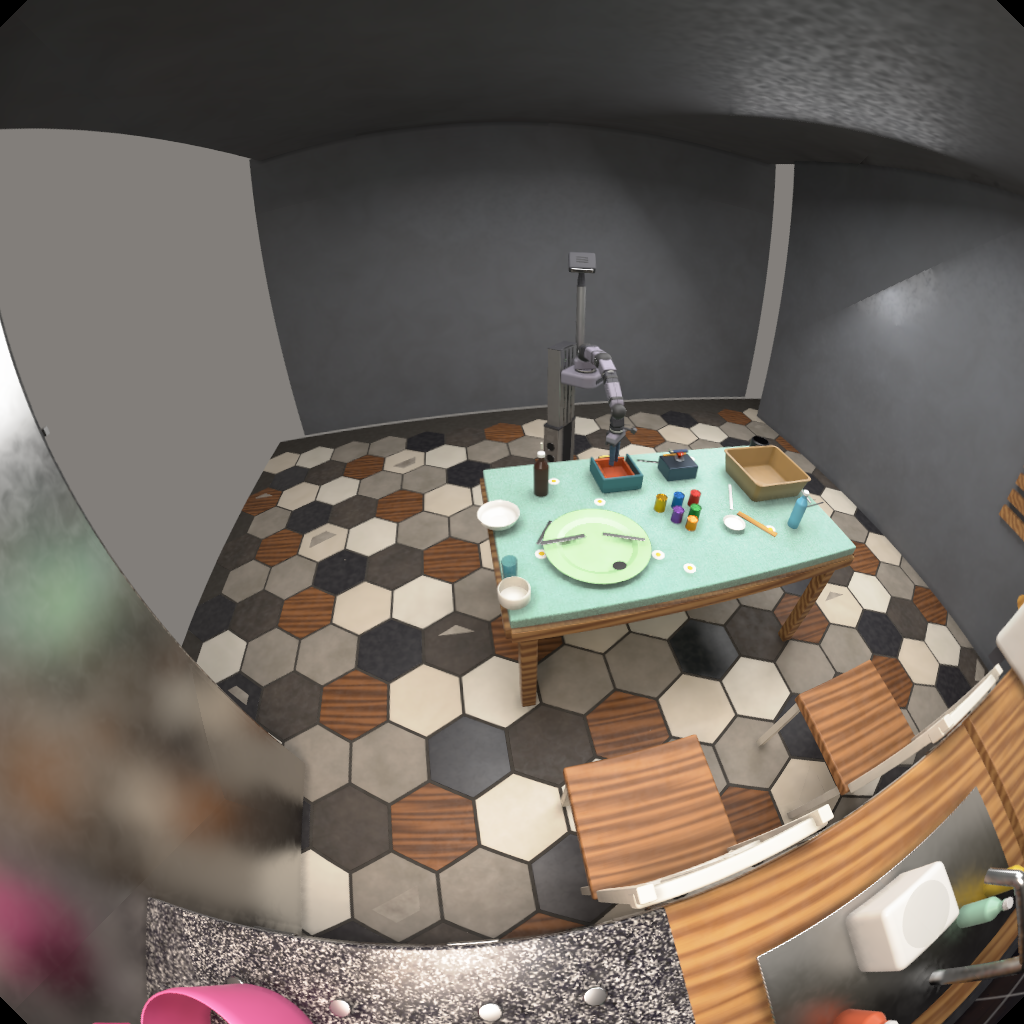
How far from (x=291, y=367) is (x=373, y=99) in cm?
275.8

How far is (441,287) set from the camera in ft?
11.832

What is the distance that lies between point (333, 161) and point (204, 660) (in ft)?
13.466

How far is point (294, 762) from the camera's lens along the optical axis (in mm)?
1527

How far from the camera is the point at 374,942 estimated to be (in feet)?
3.280

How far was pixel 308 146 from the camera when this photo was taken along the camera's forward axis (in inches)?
97.53

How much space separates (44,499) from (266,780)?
1314mm

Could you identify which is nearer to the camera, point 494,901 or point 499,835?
point 494,901

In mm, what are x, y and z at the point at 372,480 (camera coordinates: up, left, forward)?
(270, 1198, 3510)

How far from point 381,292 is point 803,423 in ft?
14.415

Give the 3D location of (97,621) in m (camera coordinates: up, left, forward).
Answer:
(-0.268, 1.013, 0.660)

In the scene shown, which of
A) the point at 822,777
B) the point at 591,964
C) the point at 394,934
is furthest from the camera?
the point at 822,777

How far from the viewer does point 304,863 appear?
1.244m

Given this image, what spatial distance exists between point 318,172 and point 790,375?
198.01 inches

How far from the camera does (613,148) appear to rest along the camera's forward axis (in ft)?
9.486

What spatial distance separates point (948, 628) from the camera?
186.2 cm

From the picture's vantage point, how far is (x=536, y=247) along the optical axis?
11.426 feet

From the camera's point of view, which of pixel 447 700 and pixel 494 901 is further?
pixel 447 700

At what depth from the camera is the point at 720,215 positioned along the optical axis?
3.356 m

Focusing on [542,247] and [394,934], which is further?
[542,247]

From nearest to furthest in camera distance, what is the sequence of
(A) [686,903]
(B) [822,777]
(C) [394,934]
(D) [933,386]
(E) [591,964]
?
(E) [591,964] < (A) [686,903] < (C) [394,934] < (B) [822,777] < (D) [933,386]

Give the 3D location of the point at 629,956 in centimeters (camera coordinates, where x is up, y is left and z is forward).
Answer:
(-88.0, -23.3, 48.4)

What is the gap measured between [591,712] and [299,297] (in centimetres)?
417.6
